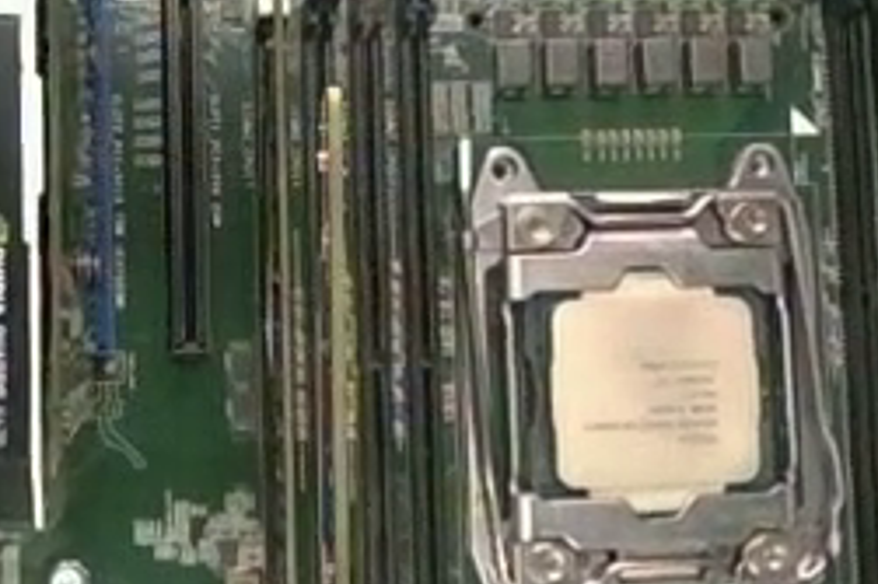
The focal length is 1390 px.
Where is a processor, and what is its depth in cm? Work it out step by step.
Position in the image: (645, 393)
Edges: (654, 274), (654, 508)
Apparent size = 508 - 274 = 234 px
Actual size ~ 4.8 cm
Depth = focal length * actual size / apparent size = 1390 * 4.8 / 234 = 28.5 cm
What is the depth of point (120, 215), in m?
0.29
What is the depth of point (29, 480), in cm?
21.7
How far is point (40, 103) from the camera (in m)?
0.22
